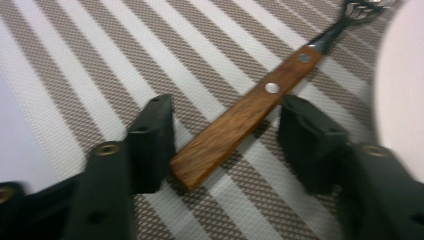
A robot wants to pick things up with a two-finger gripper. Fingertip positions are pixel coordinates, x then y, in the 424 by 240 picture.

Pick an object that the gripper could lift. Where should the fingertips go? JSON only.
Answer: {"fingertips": [[238, 78], [294, 123]]}

